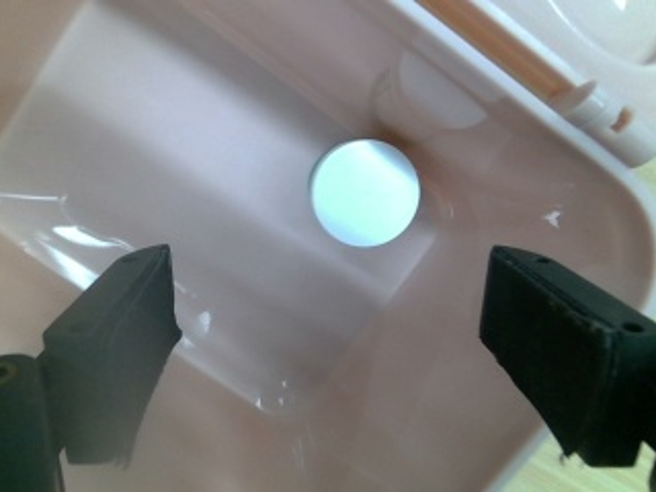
Question: camera to the white-capped bottle seen at [363, 191] distance pls
A) 479 mm
B) 167 mm
C) 283 mm
Answer: B)

Question: Find out if the point at [19, 58] is farther than 100 mm from the camera
A) No
B) Yes
Answer: B)

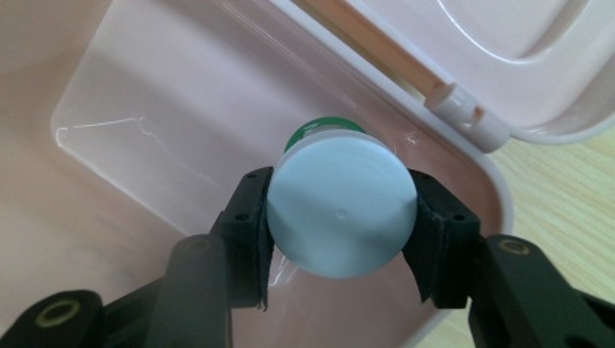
Question: camera to the point at [158, 237] distance pls
A) 219 mm
B) 363 mm
Answer: A)

Question: Find out if the white-capped bottle seen at [341, 213] is farther than 200 mm from the camera
A) No
B) Yes
Answer: A)

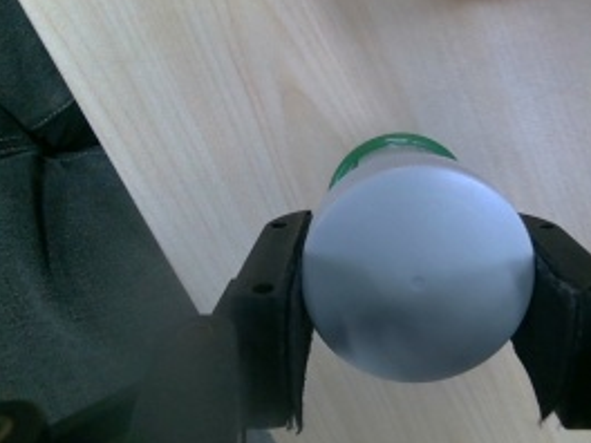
Question: camera to the point at [585, 175] distance pls
A) 85 mm
B) 308 mm
C) 162 mm
Answer: C)

Question: Find out if the point at [287, 14] is farther than 100 mm from the camera
A) Yes
B) No
Answer: A)

